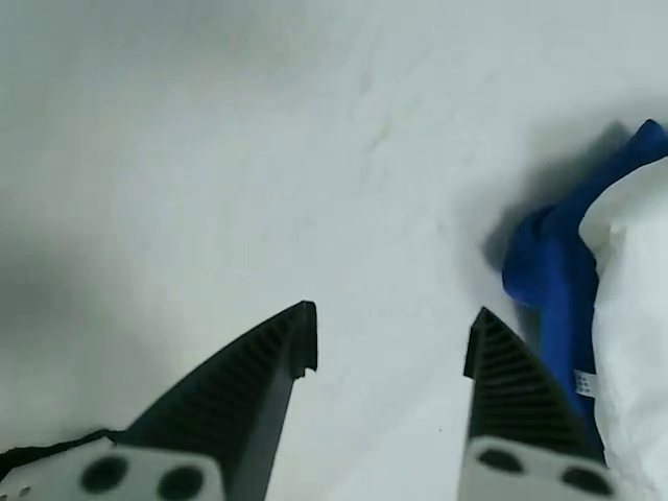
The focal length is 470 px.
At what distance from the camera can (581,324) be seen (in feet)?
0.814

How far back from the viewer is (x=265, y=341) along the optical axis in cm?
11.4

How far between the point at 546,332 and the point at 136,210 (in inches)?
8.51

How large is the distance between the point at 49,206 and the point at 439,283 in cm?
19.8

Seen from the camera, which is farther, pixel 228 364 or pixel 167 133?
pixel 167 133

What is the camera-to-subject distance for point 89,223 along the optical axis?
0.735 ft

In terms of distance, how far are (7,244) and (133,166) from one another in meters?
0.067

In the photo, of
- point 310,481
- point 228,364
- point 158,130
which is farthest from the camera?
point 310,481

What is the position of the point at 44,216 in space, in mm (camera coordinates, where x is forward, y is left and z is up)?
(220, 140, 16)

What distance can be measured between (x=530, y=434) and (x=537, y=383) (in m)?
0.016

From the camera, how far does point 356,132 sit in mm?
241

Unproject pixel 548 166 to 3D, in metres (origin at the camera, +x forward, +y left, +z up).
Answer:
(0.263, -0.113, 0.047)

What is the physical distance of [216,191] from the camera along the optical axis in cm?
23.2

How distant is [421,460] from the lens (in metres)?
0.273

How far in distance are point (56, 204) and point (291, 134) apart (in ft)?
0.376

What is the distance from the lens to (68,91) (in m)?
0.215

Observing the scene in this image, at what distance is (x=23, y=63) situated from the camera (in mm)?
210

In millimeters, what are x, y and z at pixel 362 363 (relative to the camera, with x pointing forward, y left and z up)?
(259, -10, -62)

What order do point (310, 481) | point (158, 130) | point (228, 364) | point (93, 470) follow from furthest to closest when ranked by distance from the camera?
point (310, 481) → point (158, 130) → point (228, 364) → point (93, 470)

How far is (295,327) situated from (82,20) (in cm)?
18.7

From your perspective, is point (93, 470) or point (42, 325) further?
point (42, 325)

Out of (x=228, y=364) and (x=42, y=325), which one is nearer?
(x=228, y=364)

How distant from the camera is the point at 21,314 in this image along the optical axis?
22.3 cm
